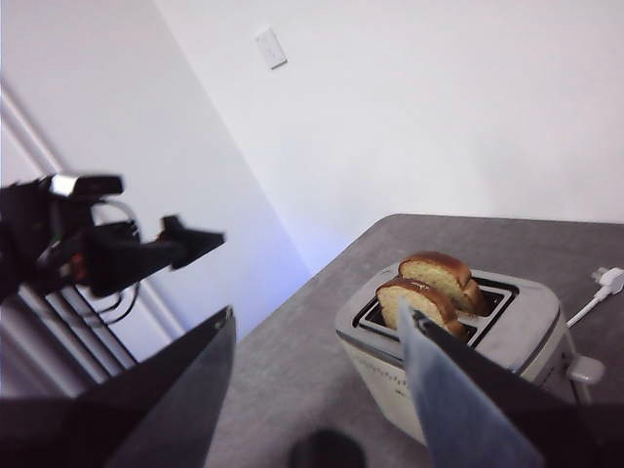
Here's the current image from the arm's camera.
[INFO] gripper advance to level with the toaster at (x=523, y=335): 233 millimetres
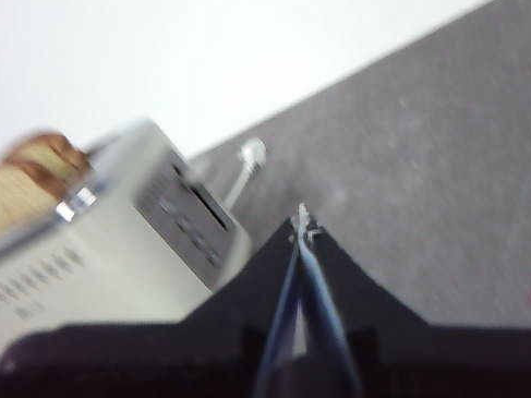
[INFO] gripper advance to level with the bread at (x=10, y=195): 267 millimetres
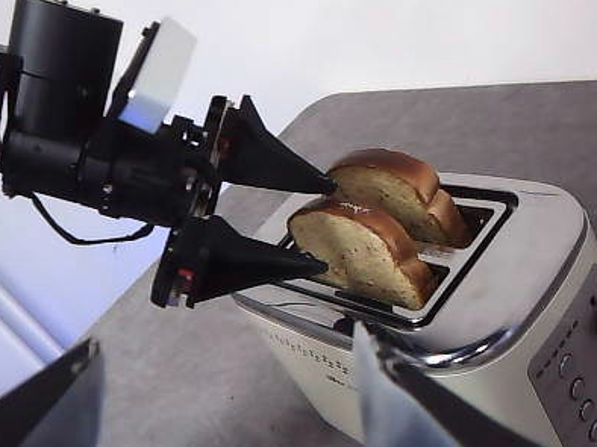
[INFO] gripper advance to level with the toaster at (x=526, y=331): 207 millimetres
